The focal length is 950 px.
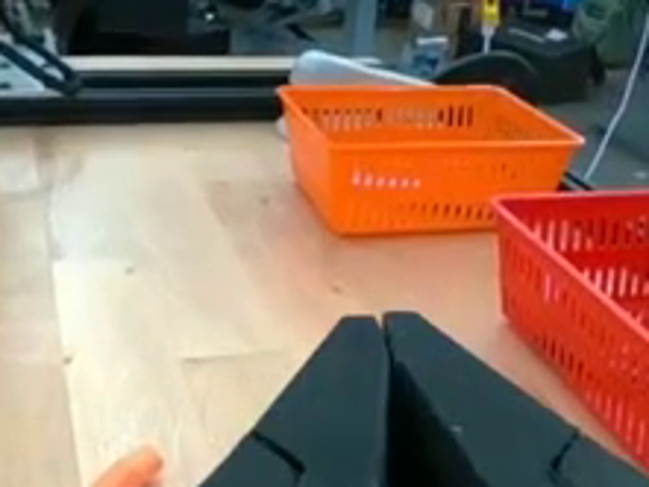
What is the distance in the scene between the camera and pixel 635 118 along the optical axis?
137.54 inches

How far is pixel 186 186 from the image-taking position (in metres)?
0.568

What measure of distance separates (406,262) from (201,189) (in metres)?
0.139

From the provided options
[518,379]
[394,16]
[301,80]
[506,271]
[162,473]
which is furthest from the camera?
[394,16]

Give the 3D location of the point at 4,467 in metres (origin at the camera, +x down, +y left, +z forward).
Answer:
(0.077, 0.110, 0.325)

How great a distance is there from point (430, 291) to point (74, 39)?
2393 millimetres

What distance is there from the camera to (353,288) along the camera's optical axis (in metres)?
0.469

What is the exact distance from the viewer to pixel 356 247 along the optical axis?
1.679 feet

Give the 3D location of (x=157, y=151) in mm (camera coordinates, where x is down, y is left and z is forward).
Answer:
(-61, 110, 616)

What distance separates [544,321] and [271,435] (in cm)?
34.7

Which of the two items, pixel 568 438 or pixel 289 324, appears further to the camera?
pixel 289 324

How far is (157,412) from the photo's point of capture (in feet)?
1.185

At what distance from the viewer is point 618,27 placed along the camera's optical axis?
3.573 m

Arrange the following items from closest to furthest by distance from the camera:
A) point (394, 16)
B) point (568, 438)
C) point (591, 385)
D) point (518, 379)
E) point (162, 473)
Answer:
point (568, 438), point (162, 473), point (591, 385), point (518, 379), point (394, 16)

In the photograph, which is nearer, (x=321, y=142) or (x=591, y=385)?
(x=591, y=385)

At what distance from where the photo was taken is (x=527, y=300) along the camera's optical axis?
423 mm

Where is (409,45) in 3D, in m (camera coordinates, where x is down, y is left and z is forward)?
(-0.810, -0.344, 3.857)

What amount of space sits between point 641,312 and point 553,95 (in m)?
3.205

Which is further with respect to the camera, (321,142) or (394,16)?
(394,16)

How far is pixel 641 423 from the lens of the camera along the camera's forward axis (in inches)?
13.73

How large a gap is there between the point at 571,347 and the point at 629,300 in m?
0.095

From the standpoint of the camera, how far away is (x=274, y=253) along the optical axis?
49.5 centimetres

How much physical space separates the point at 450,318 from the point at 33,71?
373mm
